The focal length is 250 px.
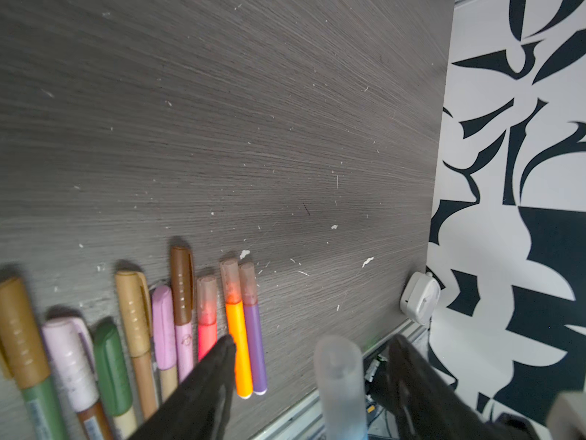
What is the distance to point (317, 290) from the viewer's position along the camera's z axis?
1.062 ft

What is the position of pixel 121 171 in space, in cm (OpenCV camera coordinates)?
(-11.3, -3.1, 17.1)

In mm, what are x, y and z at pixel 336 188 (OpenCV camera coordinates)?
(59, -40, 321)

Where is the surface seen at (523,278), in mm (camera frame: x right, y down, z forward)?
(503, 119, 505)

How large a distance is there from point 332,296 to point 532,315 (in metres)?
0.488

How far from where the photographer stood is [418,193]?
50.8 cm

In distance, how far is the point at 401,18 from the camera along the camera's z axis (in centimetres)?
38.1

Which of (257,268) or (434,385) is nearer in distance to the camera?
(434,385)

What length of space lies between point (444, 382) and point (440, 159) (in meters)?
0.678

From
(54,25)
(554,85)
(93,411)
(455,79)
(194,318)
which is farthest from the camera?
(455,79)

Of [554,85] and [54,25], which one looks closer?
[54,25]

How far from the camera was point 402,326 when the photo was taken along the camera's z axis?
1.743 ft

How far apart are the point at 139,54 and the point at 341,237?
27.5 centimetres

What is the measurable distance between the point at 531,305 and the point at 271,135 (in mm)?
640

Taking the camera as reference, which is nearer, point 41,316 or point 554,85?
point 41,316

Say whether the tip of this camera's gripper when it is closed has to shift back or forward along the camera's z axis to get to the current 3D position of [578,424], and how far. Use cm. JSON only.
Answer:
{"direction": "back", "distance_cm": 2.1}

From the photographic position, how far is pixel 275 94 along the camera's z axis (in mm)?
241

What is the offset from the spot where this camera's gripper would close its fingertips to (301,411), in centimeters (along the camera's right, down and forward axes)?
(0.7, 18.7, 23.5)

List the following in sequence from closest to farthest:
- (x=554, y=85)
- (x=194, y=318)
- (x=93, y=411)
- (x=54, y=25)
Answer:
(x=54, y=25)
(x=93, y=411)
(x=194, y=318)
(x=554, y=85)

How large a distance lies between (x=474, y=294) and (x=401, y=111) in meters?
0.458

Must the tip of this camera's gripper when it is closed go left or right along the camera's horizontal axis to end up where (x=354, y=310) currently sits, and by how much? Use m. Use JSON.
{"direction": "right", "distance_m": 0.094}

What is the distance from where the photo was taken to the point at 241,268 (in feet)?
0.779

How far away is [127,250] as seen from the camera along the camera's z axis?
0.180 meters

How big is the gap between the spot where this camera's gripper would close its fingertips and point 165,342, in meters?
0.145

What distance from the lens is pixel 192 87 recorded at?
0.628 ft

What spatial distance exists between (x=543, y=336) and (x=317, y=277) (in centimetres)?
54.2

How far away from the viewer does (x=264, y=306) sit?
10.60 inches
